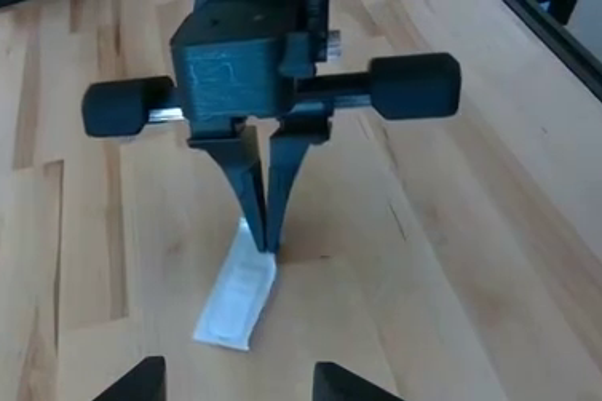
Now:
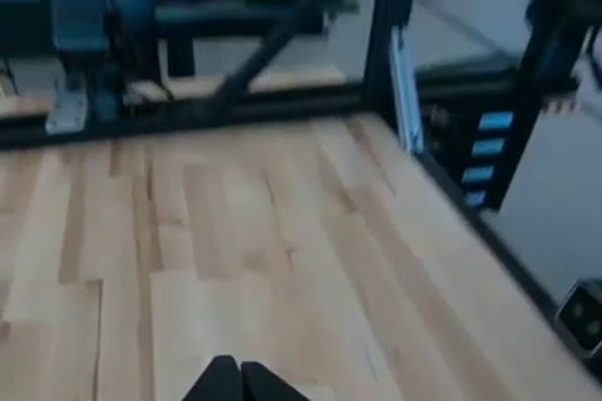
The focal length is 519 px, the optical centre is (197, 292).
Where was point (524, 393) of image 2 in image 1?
out of view
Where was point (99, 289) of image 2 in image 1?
[60, 172]
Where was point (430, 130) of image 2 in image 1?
out of view
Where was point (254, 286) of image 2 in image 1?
hidden
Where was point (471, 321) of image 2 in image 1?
[537, 159]
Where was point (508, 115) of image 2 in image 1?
out of view
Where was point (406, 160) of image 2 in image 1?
out of view
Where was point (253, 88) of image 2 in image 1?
out of view
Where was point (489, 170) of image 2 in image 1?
out of view
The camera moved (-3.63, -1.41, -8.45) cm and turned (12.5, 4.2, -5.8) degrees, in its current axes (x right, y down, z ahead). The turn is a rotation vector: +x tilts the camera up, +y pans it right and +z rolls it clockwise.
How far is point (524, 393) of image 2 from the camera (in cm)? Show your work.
Same point in image 1: out of view, so can't triangulate
Estimated depth: about 36.5 cm
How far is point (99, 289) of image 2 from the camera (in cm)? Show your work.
Same point in image 1: (60, 172)
Lens distortion: small
Corrected for the turn = (60, 172) rotated by (-12.5, -4.2, 5.8) degrees = (30, 271)
Shift in x = 30 - 99 = -69 px
Pixels from centre = 30 - 197 = -167 px
Depth = (focal length * move right - pixels from centre * move ahead) / shift = (519 * (-3.63) - (-167) * (-8.45)) / (-69) = (-1883.97 - 1411.15) / (-69) = -3295.12 / (-69) = 47.8 cm
